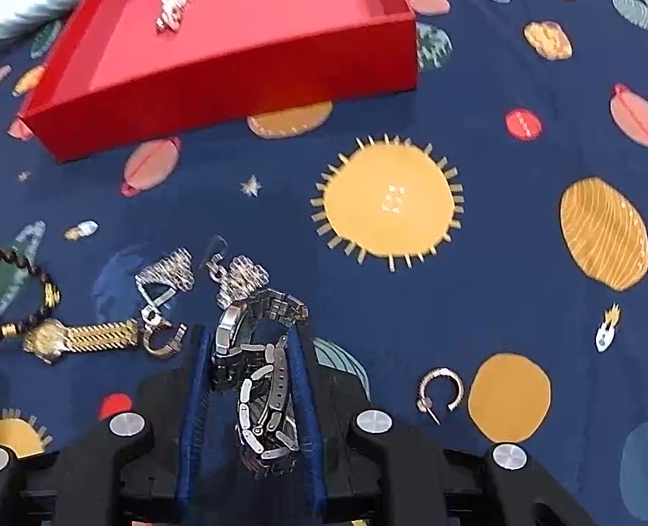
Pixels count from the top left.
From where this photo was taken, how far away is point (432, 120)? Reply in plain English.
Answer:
Point (432, 120) appears at a camera distance of 22.5 centimetres.
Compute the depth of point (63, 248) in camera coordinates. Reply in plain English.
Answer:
The estimated depth of point (63, 248) from the camera is 22.8 centimetres.
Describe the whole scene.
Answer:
A black gripper reaches over a navy cloth printed with suns, planets and rockets, with silver metal-banded watches at its jaws. Other jewelry lies nearby, including a gold watch, a dark beaded bracelet and an open ring-shaped piece. A red box sits at the top left with a small shiny item inside.
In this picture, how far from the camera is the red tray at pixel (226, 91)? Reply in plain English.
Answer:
The estimated depth of the red tray at pixel (226, 91) from the camera is 22.6 centimetres.
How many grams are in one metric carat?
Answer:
0.2 grams
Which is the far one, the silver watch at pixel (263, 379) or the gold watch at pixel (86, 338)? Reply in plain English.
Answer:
Of the silver watch at pixel (263, 379) and the gold watch at pixel (86, 338), the more distant from the viewpoint is the gold watch.
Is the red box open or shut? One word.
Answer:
Open
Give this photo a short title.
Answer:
Robot Gripper Sorting Jewelry
